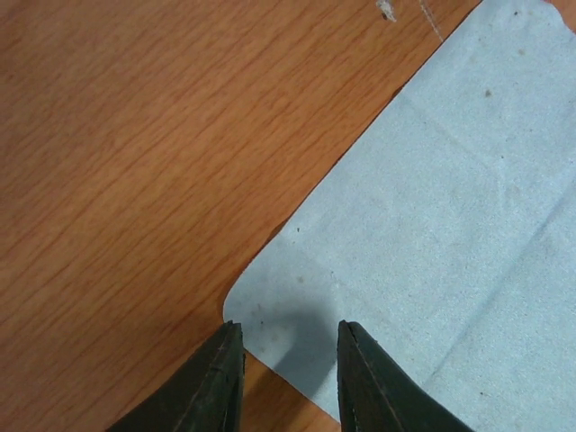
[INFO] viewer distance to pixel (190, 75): 100 mm
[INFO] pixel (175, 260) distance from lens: 97 mm
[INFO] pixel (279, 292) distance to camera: 100 mm
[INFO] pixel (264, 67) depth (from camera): 102 mm
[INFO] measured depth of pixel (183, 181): 98 mm
